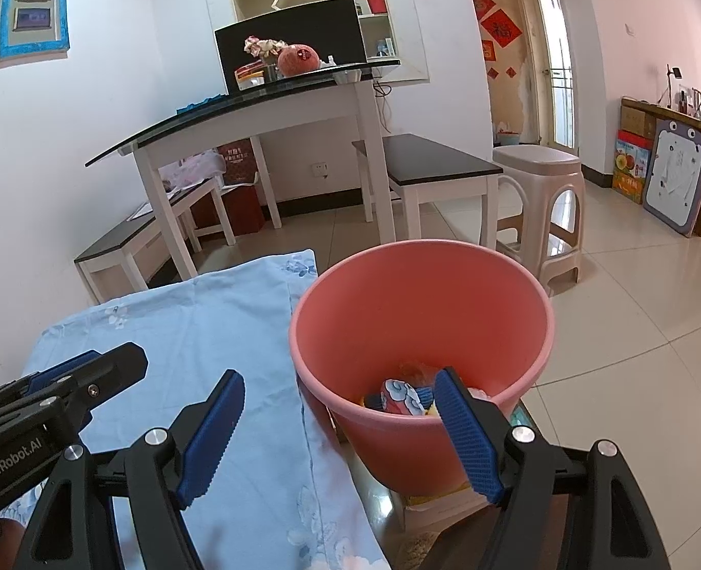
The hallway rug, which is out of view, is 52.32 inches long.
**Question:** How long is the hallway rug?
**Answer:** The hallway rug is 52.32 inches long.

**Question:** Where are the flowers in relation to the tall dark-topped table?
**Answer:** The flowers are on top of the table.

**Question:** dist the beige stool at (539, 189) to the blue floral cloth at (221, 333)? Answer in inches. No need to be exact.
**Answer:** approx. 36 inches

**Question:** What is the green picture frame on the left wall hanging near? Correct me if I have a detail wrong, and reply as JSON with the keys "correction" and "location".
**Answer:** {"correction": "The frame is blue, not green", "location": "near the top left corner of the view"}

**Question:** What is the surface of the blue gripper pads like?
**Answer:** Ridged with fine lines

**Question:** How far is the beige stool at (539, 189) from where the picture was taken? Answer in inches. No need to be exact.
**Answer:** approx. 31 inches

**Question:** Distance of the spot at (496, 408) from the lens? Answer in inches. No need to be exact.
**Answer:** approx. 3 inches

